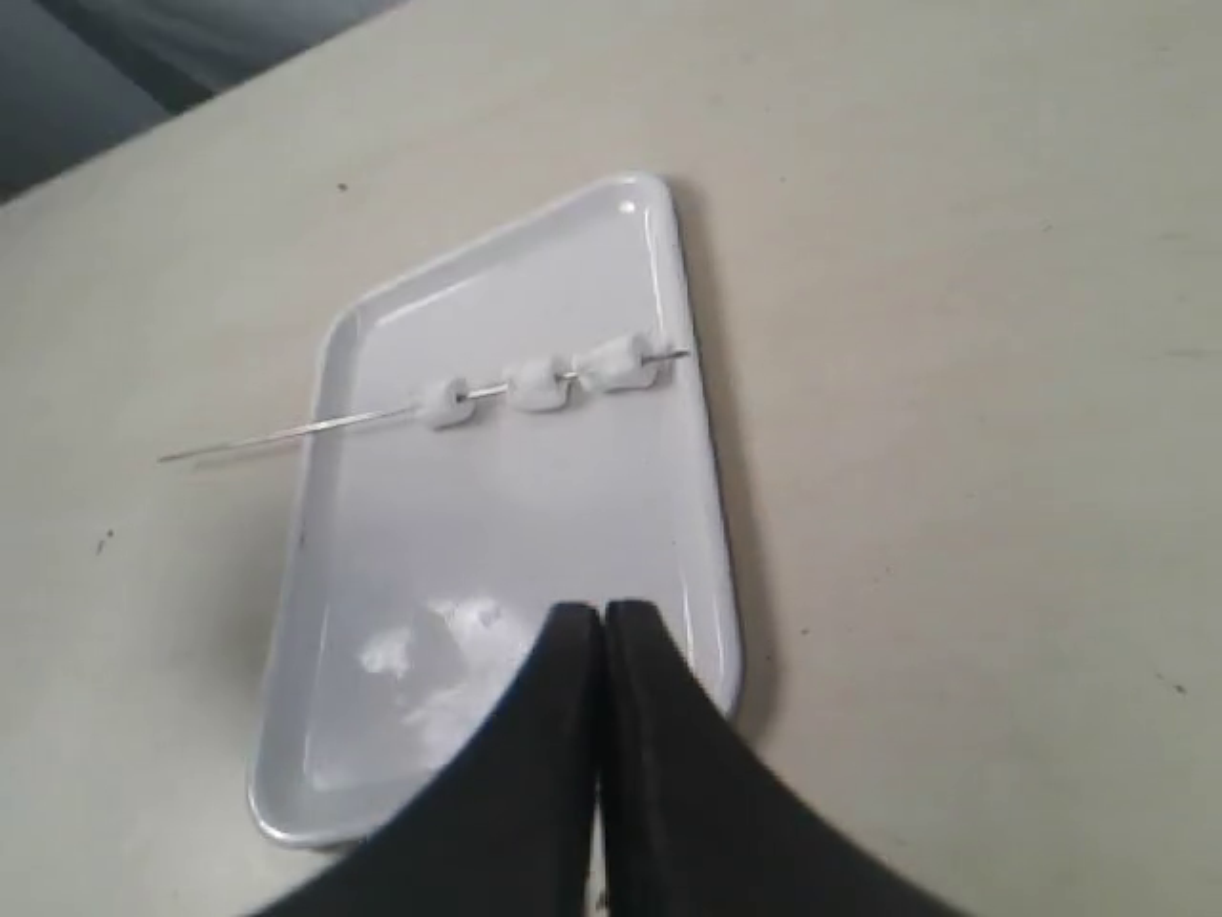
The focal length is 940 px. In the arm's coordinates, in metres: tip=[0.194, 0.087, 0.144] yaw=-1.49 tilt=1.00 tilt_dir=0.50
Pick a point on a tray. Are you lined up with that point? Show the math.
Tray: pixel (434, 543)
Spot straight below the gripper: (927, 816)
Gap right in the image ≈ -0.175 m
Gap up in the image ≈ 0.108 m
Image right, in the arm's axes = (cos(yaw), sin(yaw)) = (cos(-1.49), sin(-1.49)) = (0.081, -0.997)
Image up, in the arm's axes = (-sin(yaw), cos(yaw)) = (0.997, 0.081)
Move = gap right × image right + gap up × image up = -0.175 × (0.081, -0.997) + 0.108 × (0.997, 0.081) = (0.094, 0.183) m
Goal = tip + move = (0.194, 0.087) + (0.094, 0.183) = (0.288, 0.270) m
Distance to move = √(0.094² + 0.183²) = 0.206 m
Lined up (within 0.02 m)? 0.206 ≥ 0.02, so no
